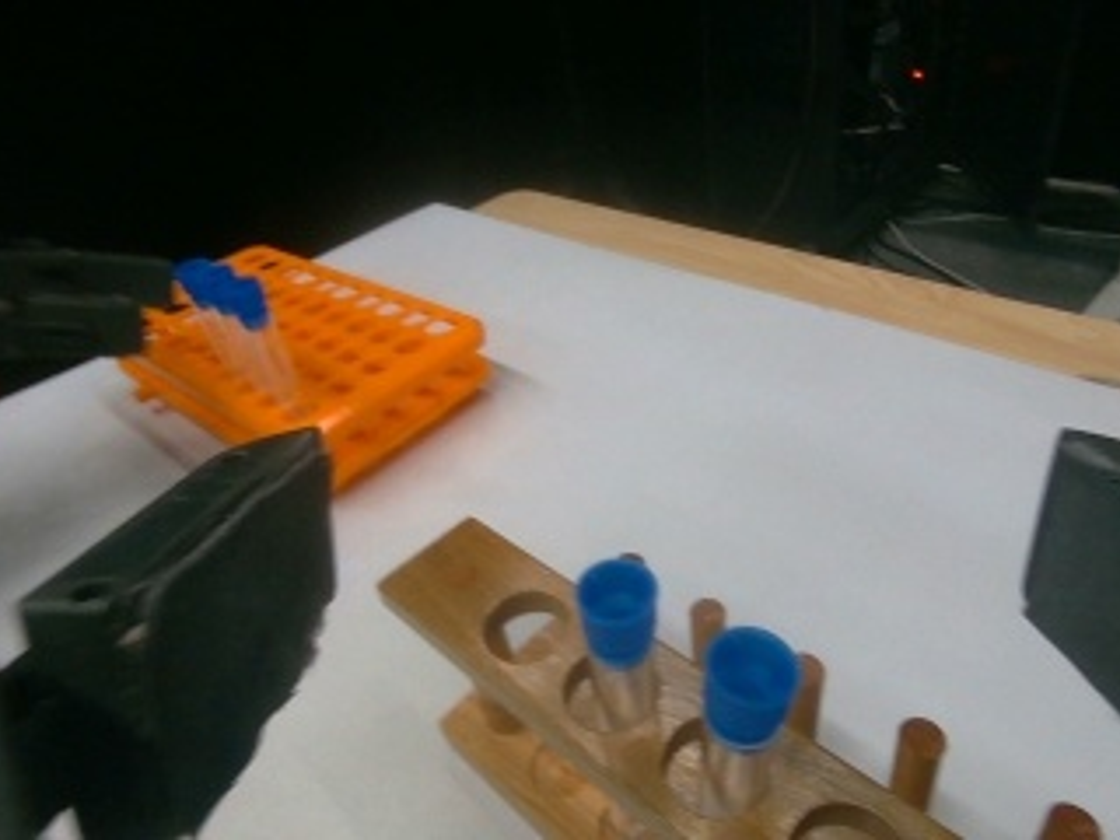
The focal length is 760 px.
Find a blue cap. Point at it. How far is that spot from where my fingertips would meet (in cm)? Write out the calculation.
Where the fingertips would meet: at (660, 463), depth ≈ 11.2 cm
Blue cap: at (754, 673), depth ≈ 13.3 cm
Ahead = object depth − fingertip depth = 13.3 − 11.2 = 2.1 cm
Right of the fingertips ≈ 1.8 cm
Down from the fingertips ≈ 3.8 cm
Distance = √(ahead² + right² + down²) = √(2.1² + 1.8² + 3.8²) = 4.7 cm
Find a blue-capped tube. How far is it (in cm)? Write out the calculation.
Position in the image: (614, 586)
Opposite edges: (589, 644), (652, 644)
Span in the image = 652 − 589 = 63 px
Actual span ≈ 1.2 cm
Distance = focal length × actual span / span in the image = 760 × 1.2 / 63 = 14.5 cm
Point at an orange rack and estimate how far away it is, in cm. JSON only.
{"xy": [383, 348], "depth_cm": 39.9}
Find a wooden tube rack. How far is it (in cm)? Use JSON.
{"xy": [593, 778], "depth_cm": 16.7}
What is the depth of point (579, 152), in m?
1.737
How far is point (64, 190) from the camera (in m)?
1.016
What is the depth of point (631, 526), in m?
0.338
